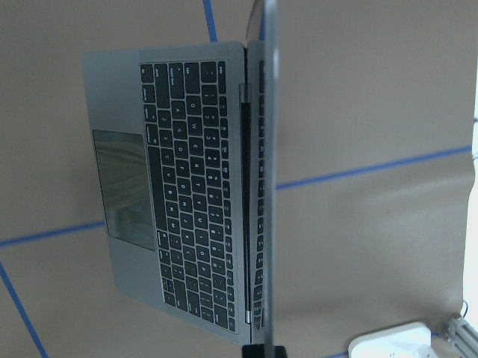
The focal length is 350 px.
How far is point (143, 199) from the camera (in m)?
0.32
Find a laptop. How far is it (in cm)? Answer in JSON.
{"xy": [181, 137], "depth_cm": 28.2}
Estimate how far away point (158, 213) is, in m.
0.32
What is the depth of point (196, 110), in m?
0.27
